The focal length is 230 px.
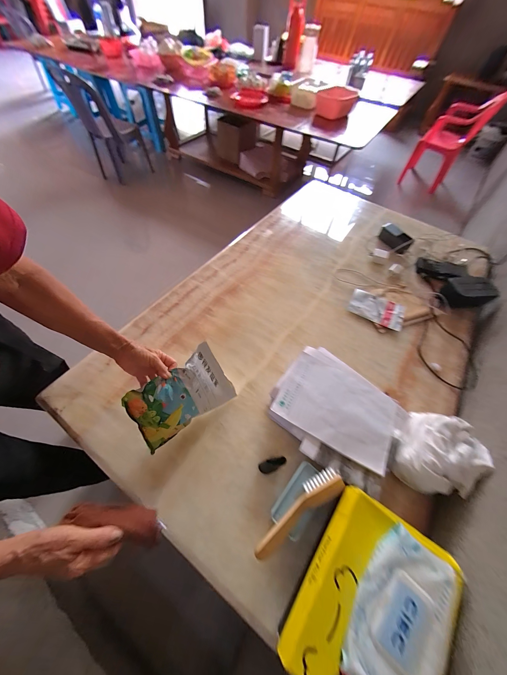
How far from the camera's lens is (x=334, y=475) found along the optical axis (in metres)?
0.46

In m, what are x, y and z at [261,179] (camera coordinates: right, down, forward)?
(0.059, -1.293, 1.957)

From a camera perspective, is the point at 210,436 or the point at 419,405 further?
the point at 419,405

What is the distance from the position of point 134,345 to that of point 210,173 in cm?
250.6

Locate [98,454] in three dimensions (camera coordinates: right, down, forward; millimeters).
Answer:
(-345, 261, 506)

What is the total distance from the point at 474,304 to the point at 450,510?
2.309 ft

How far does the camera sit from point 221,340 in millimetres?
685

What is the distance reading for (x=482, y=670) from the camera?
0.983ft

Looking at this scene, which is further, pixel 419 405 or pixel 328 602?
pixel 419 405

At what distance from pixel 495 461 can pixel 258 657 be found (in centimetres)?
66.3

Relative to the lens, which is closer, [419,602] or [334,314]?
[419,602]

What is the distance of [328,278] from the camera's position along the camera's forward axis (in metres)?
0.87

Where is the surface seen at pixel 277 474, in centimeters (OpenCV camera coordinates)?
(5.1, 30.4, 51.1)

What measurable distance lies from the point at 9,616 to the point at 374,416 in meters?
1.07

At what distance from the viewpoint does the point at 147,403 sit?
462mm

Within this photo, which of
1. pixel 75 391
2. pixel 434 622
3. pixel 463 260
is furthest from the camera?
pixel 463 260

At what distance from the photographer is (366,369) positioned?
669mm

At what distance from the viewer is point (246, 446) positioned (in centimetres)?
53.9

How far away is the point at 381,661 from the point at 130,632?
78.6cm

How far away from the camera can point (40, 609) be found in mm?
595

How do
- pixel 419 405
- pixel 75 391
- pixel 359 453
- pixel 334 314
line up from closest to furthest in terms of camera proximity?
pixel 359 453
pixel 75 391
pixel 419 405
pixel 334 314

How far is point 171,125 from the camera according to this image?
2.13 m

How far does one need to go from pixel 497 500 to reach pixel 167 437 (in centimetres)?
62.6
